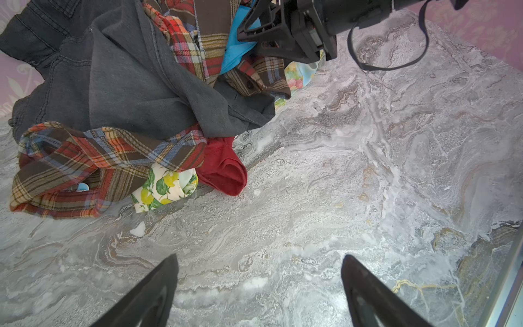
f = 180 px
the depth at the small dark red cloth near (x=224, y=169)?
[a] 184 centimetres [b] 25 centimetres [c] 94 centimetres [d] 49 centimetres
b
In the approach direction, what's the distance between the fingertips and the turquoise cloth near (x=237, y=42)?
[a] 22 centimetres [b] 9 centimetres [c] 6 centimetres [d] 14 centimetres
a
I'm trying to aim at the turquoise cloth near (x=237, y=42) — tell me the sideways and up/down shift.
[a] right 3 centimetres, up 11 centimetres [b] left 3 centimetres, down 11 centimetres [c] right 3 centimetres, down 11 centimetres [d] left 3 centimetres, up 11 centimetres
d
To center the gripper on the small dark red cloth near (x=224, y=169), go left or right?
[a] left [b] right
a
